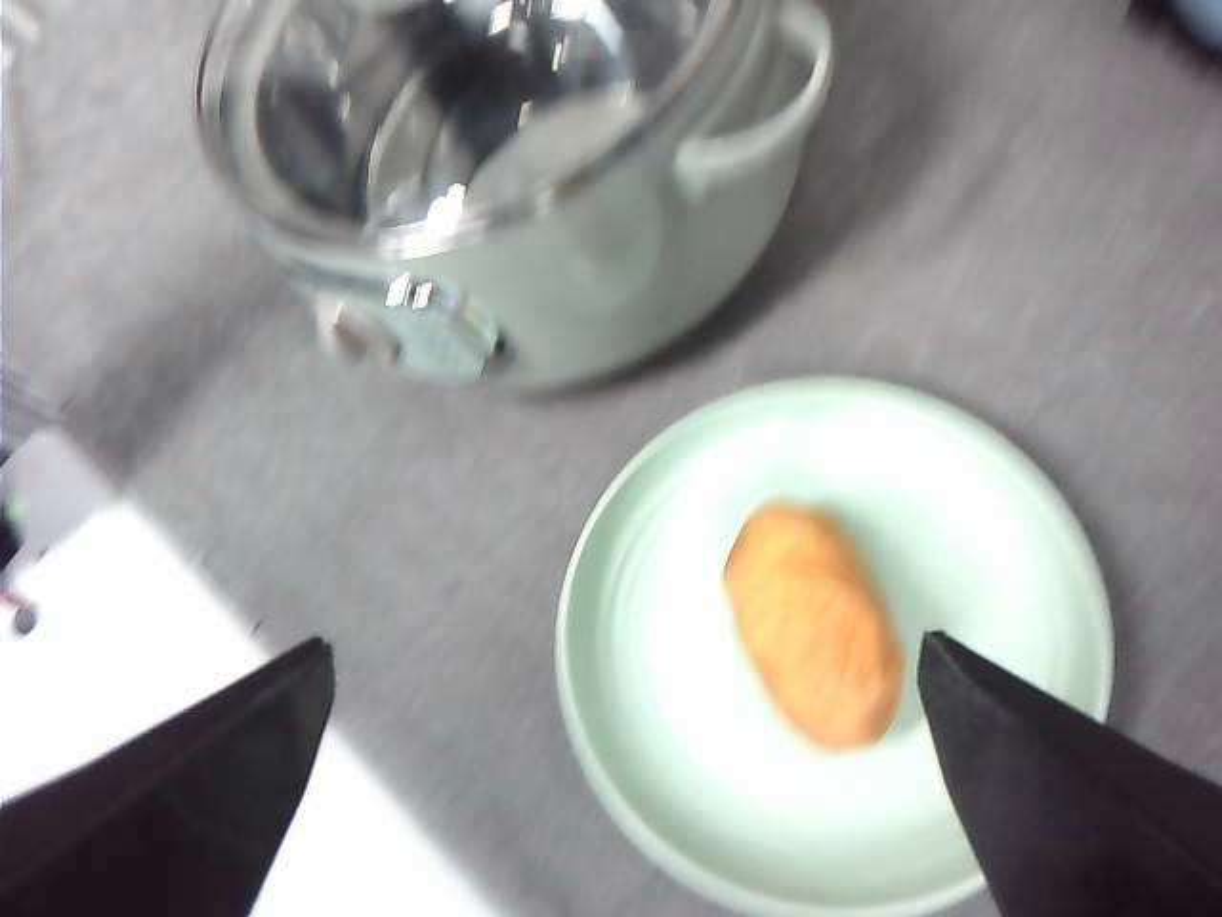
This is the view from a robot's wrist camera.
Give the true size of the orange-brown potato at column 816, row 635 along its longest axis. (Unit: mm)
89 mm
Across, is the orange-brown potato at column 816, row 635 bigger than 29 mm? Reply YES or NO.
YES
